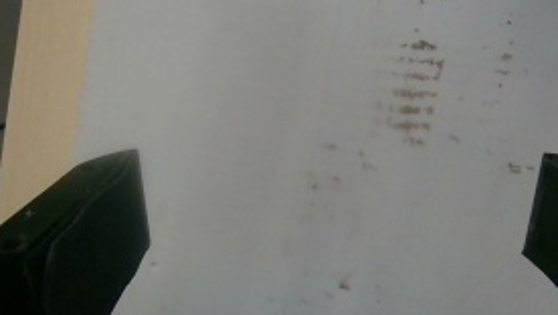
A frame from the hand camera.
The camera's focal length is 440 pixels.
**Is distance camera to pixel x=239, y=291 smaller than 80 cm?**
Yep

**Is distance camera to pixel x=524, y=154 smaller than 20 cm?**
Nope

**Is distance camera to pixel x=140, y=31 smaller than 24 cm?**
Nope

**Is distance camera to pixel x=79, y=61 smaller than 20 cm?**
Nope

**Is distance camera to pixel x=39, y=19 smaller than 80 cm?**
Yep

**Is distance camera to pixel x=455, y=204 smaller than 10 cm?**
Nope

